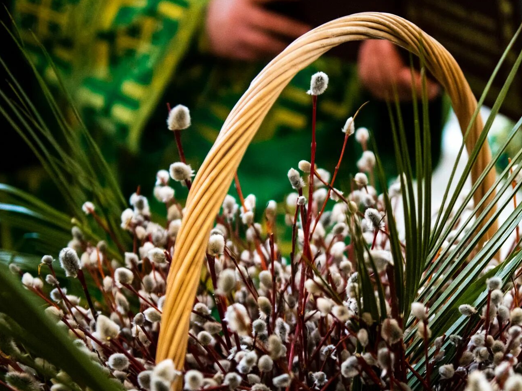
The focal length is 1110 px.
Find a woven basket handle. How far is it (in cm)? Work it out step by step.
Position in the image: (247, 129)
Edges: (157, 353), (422, 32)
Size in the image = sqrt((422 - 157)**2 + (353 - 32)**2) = 416 px
True size ~ 27.0 cm
Depth = focal length * true size / size in the image = 1110 * 27.0 / 416 = 72.0 cm
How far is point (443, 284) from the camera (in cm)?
75.1
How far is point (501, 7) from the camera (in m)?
1.065
